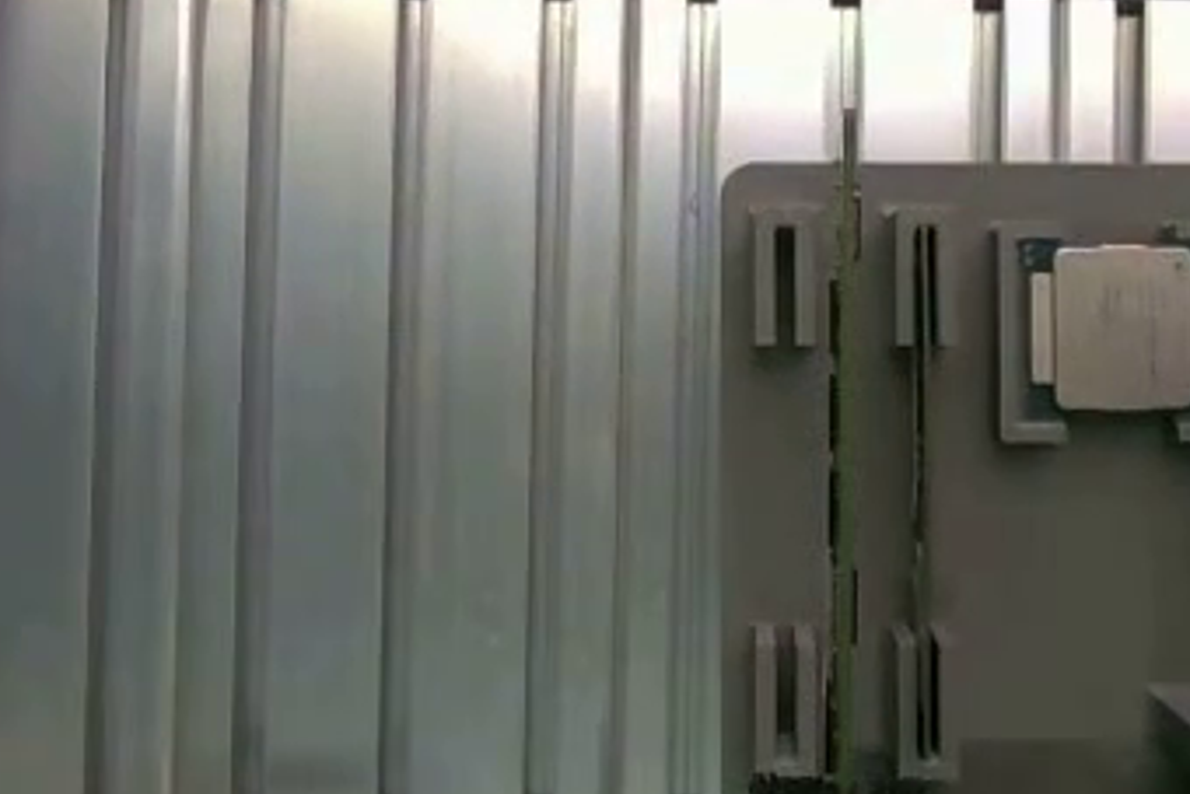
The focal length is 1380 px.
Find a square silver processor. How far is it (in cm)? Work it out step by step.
Location: (1121, 299)
Edges: (1125, 246), (1125, 410)
Apparent size = 410 - 246 = 164 px
Real size: about 4.3 cm
Distance = focal length * real size / apparent size = 1380 * 4.3 / 164 = 36.2 cm
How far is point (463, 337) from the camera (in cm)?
37.6
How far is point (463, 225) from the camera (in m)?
0.377
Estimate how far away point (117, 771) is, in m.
0.369
